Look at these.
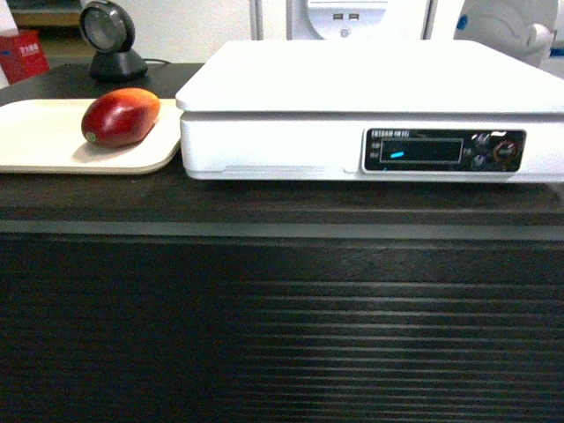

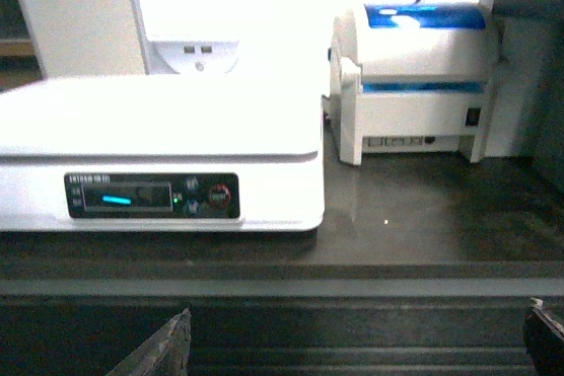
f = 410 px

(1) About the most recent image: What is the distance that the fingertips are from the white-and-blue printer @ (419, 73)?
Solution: ~0.402 m.
